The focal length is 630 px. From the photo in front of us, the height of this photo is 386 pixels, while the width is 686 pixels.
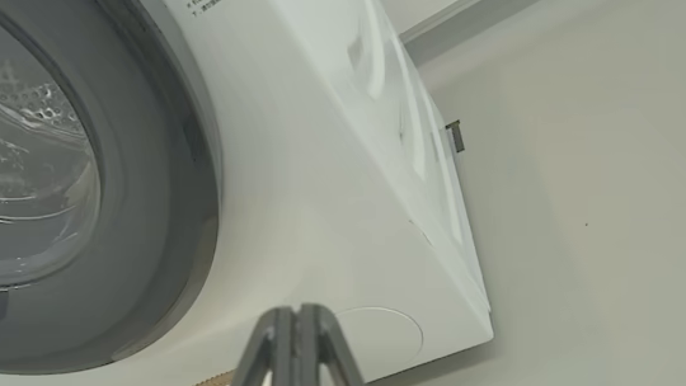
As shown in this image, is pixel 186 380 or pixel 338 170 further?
pixel 186 380

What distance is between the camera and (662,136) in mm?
711

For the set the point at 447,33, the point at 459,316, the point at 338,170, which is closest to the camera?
the point at 338,170

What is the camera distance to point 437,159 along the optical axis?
0.70 meters

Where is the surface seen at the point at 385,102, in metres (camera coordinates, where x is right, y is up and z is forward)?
(0.038, 0.081, 0.572)

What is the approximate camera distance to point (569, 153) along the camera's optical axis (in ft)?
2.52

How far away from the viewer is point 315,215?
0.50m

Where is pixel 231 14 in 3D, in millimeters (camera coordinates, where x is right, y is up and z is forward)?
(-71, 113, 401)

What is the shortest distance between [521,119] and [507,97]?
0.07 m

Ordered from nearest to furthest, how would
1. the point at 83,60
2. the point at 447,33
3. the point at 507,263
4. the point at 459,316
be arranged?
the point at 83,60
the point at 459,316
the point at 507,263
the point at 447,33

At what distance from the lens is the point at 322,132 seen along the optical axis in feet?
1.49

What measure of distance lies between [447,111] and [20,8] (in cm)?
70.8

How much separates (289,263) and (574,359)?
275 mm

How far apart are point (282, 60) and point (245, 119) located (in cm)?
5.3

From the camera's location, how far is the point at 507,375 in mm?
590

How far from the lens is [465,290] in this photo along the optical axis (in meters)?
0.56

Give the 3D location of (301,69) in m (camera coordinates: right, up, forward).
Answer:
(-0.028, 0.082, 0.424)

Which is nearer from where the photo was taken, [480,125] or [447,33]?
[480,125]

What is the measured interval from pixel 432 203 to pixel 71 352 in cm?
35.6

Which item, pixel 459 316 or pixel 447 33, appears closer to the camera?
pixel 459 316

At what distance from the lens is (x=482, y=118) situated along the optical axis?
0.92 metres

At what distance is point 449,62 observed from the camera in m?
1.09

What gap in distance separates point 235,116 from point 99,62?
0.10 m
